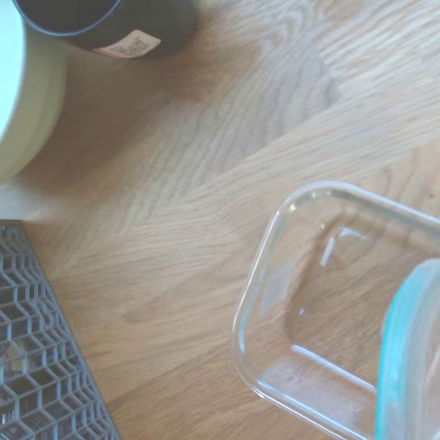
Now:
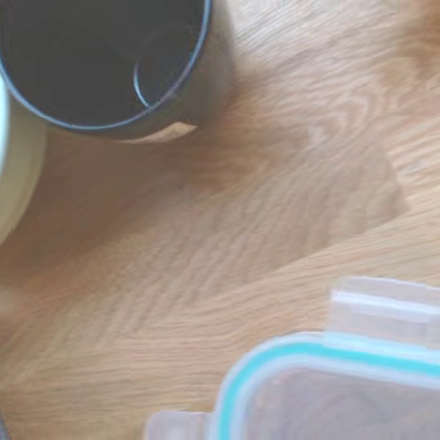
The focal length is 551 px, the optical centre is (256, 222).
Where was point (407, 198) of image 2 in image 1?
[339, 87]
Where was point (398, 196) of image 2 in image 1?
[332, 87]
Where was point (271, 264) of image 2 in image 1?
[241, 154]
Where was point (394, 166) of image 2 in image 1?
[326, 63]
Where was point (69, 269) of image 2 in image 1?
[95, 178]
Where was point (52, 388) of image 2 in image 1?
[91, 270]
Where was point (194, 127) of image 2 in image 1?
[159, 41]
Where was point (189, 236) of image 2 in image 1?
[179, 141]
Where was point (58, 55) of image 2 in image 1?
[60, 2]
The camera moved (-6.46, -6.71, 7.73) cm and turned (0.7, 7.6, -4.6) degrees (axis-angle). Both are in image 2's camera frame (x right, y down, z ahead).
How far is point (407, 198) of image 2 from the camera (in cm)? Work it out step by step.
Same point in image 1: (339, 87)
Lens distortion: small
With the camera's turn undone = (339, 87) rotated by (-0.7, -7.6, 4.6) degrees = (275, 100)
Disparity in x = 275 − 407 = -132 px
Pixels from centre = 275 − 256 = 19 px
Depth = (focal length × move right − pixels from centre × move ahead) / disparity = (551 × (-6.46) − 19 × 7.73) / (-132) = (-3559.46 − 146.87) / (-132) = -3706.33 / (-132) = 28.1 cm
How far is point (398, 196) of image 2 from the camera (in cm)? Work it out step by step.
Same point in image 1: (332, 87)
Lens distortion: small
With the camera's turn undone = (332, 87) rotated by (-0.7, -7.6, 4.6) degrees = (269, 99)
Disparity in x = 269 − 398 = -129 px
Pixels from centre = 269 − 256 = 13 px
Depth = (focal length × move right − pixels from centre × move ahead) / disparity = (551 × (-6.46) − 13 × 7.73) / (-129) = (-3559.46 − 100.49) / (-129) = -3659.95 / (-129) = 28.4 cm
